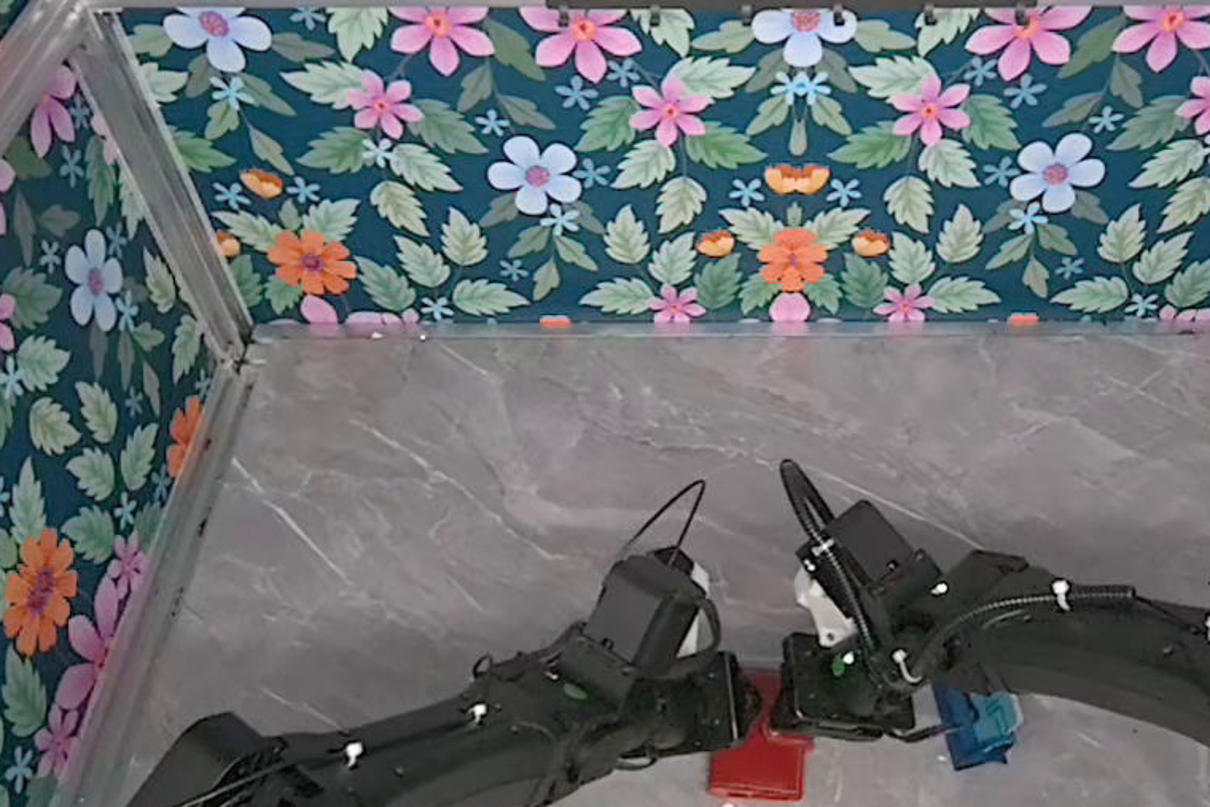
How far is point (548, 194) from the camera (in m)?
1.145
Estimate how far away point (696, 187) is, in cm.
113.6
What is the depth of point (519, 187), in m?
1.134
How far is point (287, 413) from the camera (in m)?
1.175
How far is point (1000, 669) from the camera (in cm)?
66.9
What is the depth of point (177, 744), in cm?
48.9
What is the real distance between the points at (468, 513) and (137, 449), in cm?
32.7
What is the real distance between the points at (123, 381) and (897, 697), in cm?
77.5
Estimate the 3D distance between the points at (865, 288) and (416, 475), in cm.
49.8
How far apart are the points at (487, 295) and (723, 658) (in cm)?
57.8
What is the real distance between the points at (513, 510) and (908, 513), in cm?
37.0
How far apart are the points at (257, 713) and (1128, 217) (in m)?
0.927
